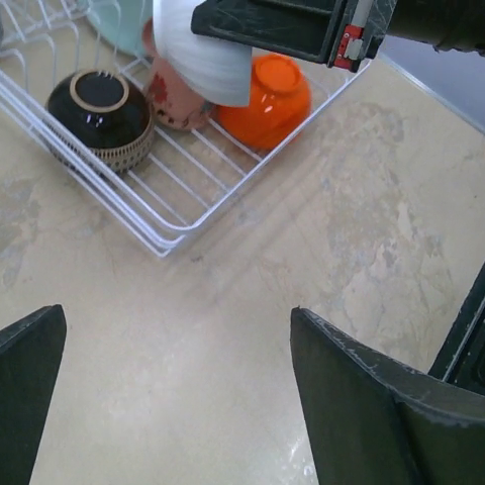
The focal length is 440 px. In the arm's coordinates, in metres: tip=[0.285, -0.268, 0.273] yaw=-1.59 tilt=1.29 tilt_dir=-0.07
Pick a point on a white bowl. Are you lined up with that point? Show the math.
White bowl: at (211, 61)
Where the gripper would land if it went straight down: (137, 399)
Error right in the image ≈ 0.023 m
Error up in the image ≈ 0.175 m
Image right, in the arm's axes = (cos(yaw), sin(yaw)) = (cos(-1.59), sin(-1.59)) = (-0.019, -1.000)
Image up, in the arm's axes = (-sin(yaw), cos(yaw)) = (1.000, -0.019)
Move = error right × image right + error up × image up = 0.023 × (-0.019, -1.000) + 0.175 × (1.000, -0.019) = (0.175, -0.026) m
New position = tip + move = (0.285, -0.268) + (0.175, -0.026) = (0.460, -0.294) m
Distance to move = √(0.175² + (-0.026)²) = 0.177 m
Lined up (within 0.02 m)? 0.177 ≥ 0.02, so no
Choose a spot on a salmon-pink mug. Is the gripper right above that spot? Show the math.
Salmon-pink mug: at (181, 108)
Where the gripper would land if it went straight down: (137, 399)
Error right in the image ≈ 0.024 m
Error up in the image ≈ 0.278 m
Image right, in the arm's axes = (cos(yaw), sin(yaw)) = (cos(-1.59), sin(-1.59)) = (-0.019, -1.000)
Image up, in the arm's axes = (-sin(yaw), cos(yaw)) = (1.000, -0.019)
Move = error right × image right + error up × image up = 0.024 × (-0.019, -1.000) + 0.278 × (1.000, -0.019) = (0.278, -0.029) m
New position = tip + move = (0.285, -0.268) + (0.278, -0.029) = (0.563, -0.297) m
Distance to move = √(0.278² + (-0.029)²) = 0.280 m
Lined up (within 0.02 m)? 0.280 ≥ 0.02, so no
